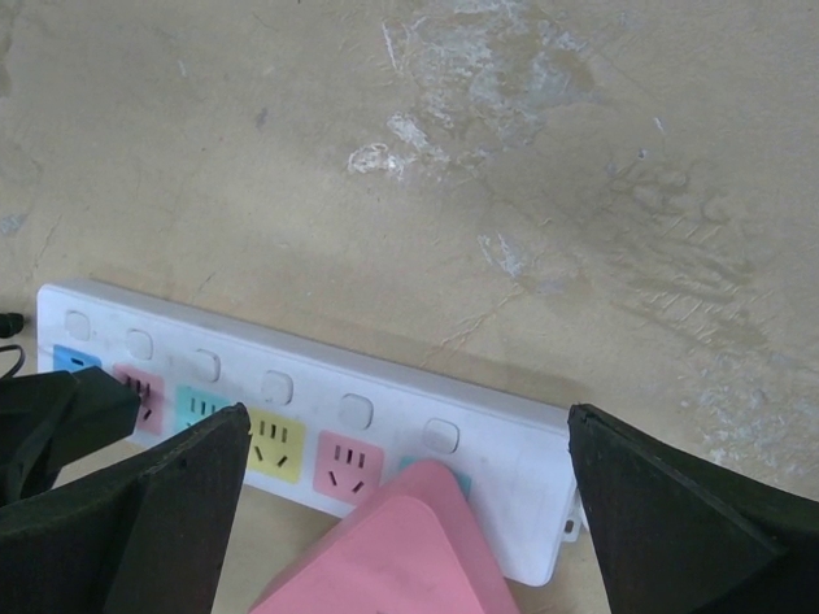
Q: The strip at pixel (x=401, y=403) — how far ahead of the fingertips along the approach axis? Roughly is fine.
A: 65 millimeters
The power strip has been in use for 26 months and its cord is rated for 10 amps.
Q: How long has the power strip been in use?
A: The power strip has been in use for 26 months.
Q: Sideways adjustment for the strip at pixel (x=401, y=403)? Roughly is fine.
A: left by 5 millimeters
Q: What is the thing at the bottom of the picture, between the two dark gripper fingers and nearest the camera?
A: It is a pink object with a rounded, triangular shape.
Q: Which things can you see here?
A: White power strip, pink triangular object, black gripper fingers, scuffed floor
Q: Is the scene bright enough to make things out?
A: Yes, soft, even light makes the floor and objects easy to see, though the gripper fingers look very dark.
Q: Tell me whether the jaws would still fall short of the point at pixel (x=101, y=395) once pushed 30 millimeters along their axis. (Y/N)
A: Y
